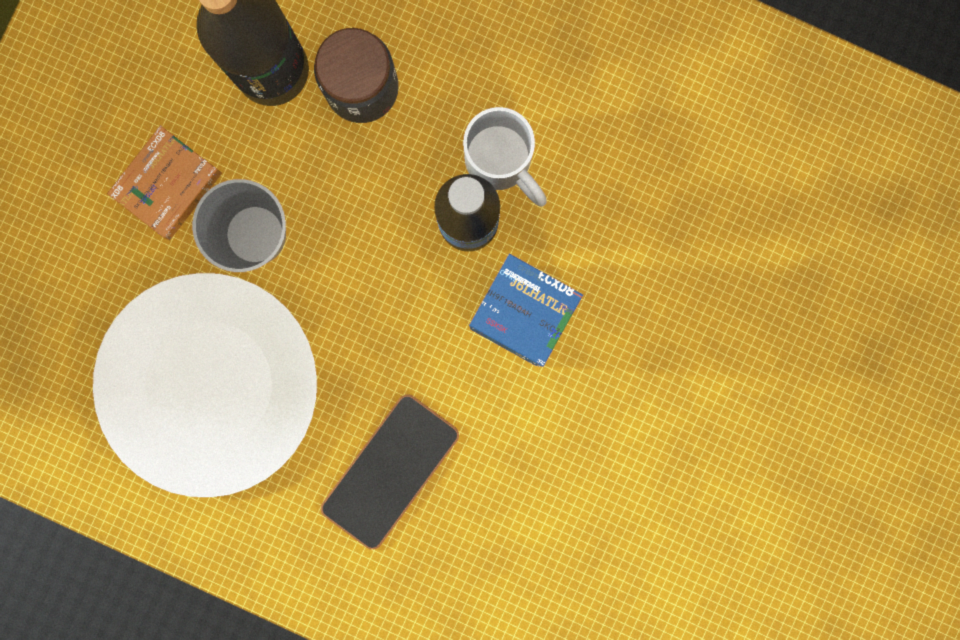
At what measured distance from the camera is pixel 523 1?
1421mm

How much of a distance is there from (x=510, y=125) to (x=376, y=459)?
0.356m

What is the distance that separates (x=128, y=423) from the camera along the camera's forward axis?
1.396m

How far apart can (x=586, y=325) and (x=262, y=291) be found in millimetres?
324

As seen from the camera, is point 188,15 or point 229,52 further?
point 188,15

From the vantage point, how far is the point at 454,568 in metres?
1.405

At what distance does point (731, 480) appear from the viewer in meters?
1.407

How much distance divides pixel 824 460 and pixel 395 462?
42.8 cm

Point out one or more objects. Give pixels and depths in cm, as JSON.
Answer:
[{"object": "phone", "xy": [389, 471], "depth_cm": 139.9}, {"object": "mug", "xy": [502, 151], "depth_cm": 141.2}]

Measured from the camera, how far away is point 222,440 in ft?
4.607

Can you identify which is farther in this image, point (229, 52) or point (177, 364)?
point (177, 364)

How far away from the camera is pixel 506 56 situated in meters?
1.419

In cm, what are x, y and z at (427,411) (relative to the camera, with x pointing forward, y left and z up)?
(140.1, 5.2, -9.1)

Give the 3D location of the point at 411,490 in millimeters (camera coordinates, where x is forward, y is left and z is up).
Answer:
(1399, 68, -169)

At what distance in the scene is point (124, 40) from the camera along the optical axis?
142.0 centimetres

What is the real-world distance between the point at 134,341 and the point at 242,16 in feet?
1.265

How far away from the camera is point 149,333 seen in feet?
4.600
